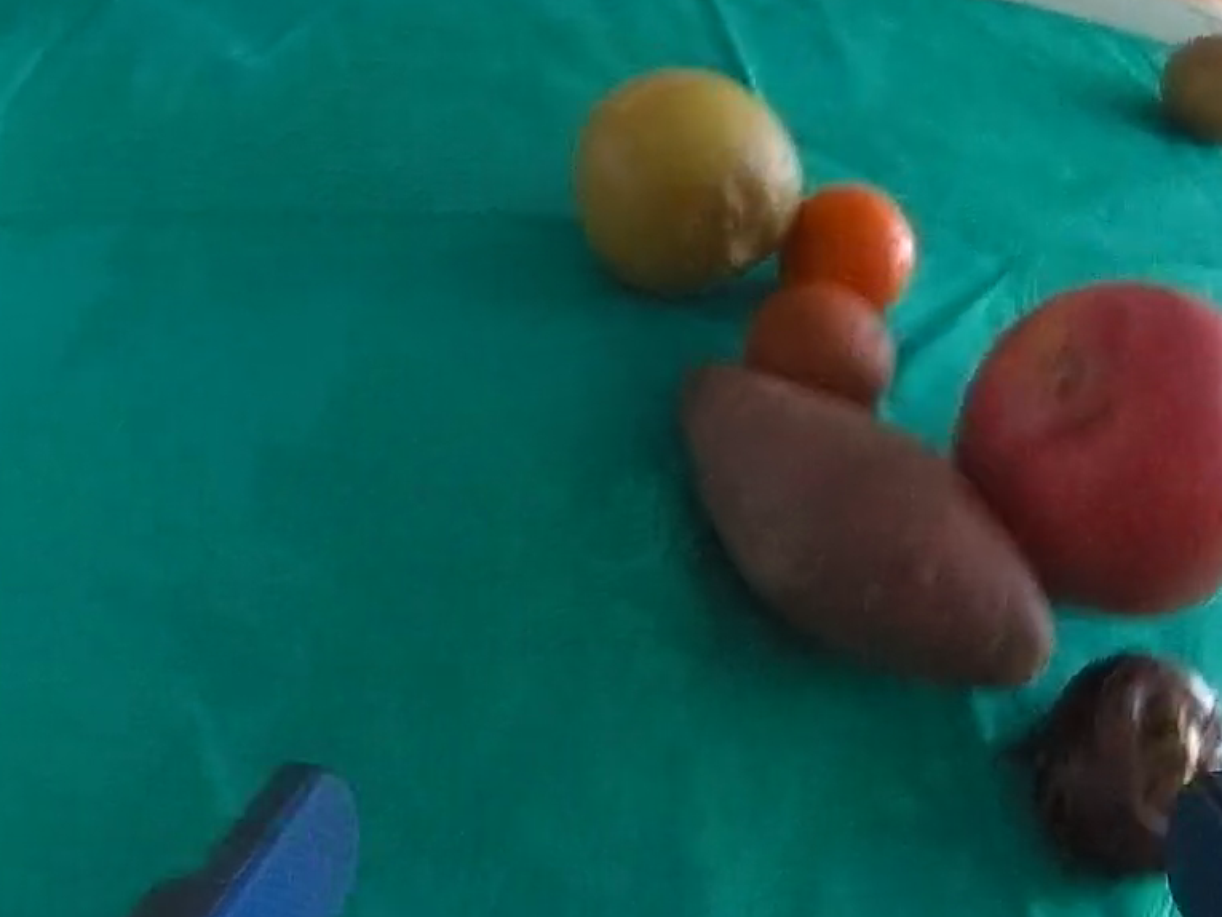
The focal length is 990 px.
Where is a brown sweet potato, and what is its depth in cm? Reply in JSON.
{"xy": [866, 540], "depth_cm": 16.3}
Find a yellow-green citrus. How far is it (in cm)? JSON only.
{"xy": [686, 200], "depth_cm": 20.1}
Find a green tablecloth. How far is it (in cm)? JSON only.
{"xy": [211, 396], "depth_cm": 18.2}
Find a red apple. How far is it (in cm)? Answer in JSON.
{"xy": [1122, 444], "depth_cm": 16.2}
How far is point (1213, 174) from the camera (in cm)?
35.8
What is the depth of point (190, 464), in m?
0.171
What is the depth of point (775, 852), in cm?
15.8
